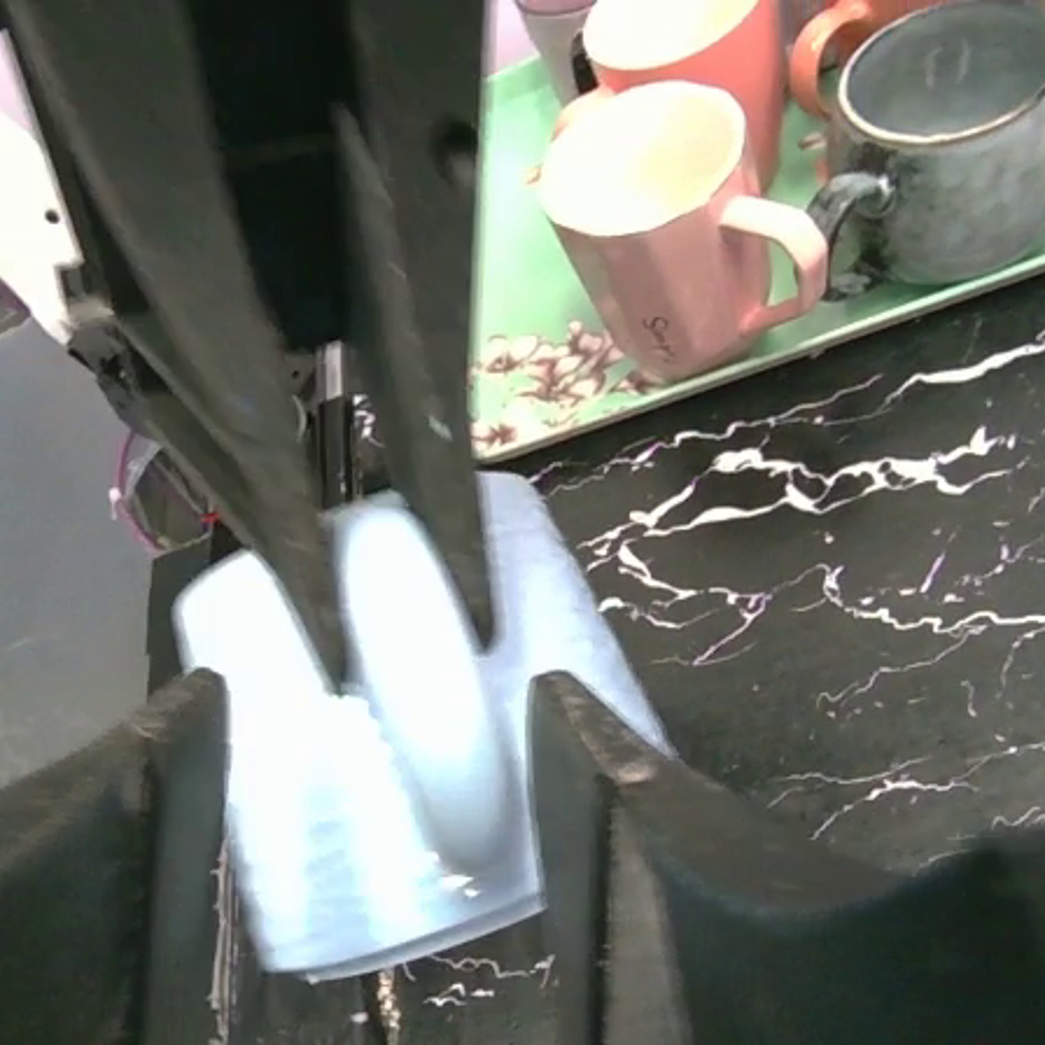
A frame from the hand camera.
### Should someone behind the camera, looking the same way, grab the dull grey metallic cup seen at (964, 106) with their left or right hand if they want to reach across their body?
Left

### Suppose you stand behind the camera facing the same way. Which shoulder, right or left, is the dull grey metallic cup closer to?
Right

